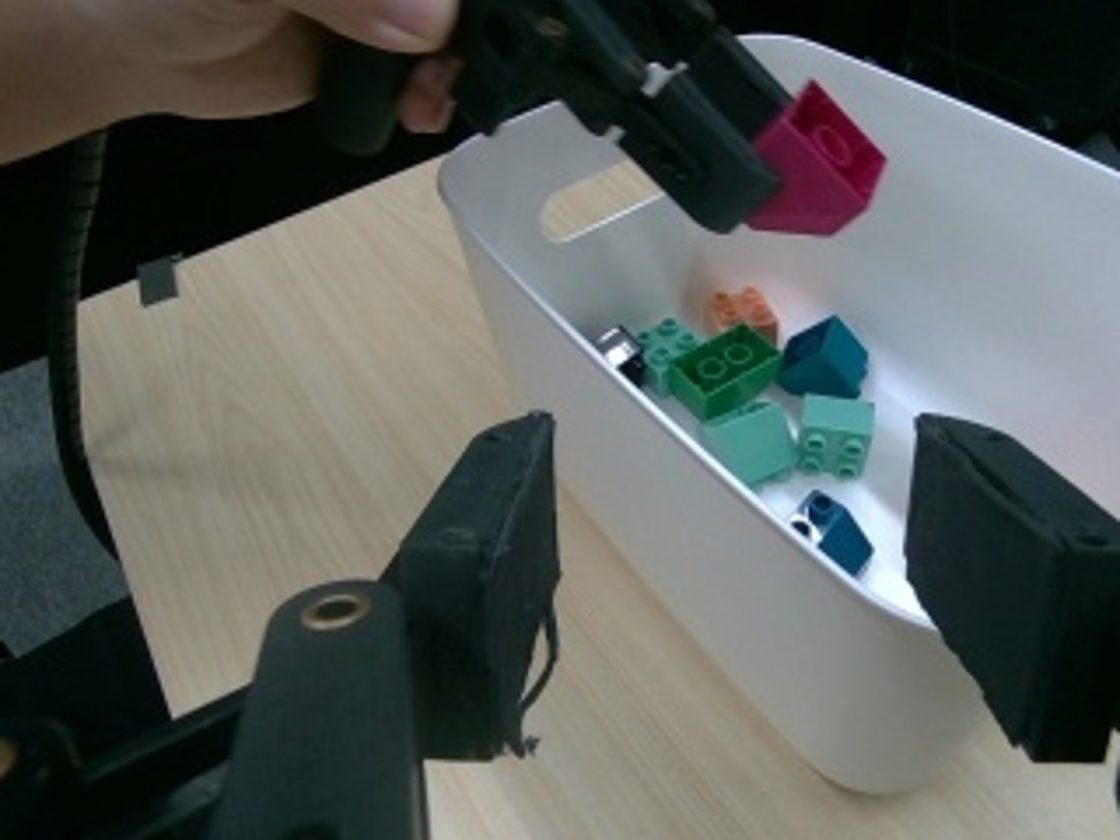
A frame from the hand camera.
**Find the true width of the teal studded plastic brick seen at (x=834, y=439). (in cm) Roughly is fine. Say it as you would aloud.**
three centimetres

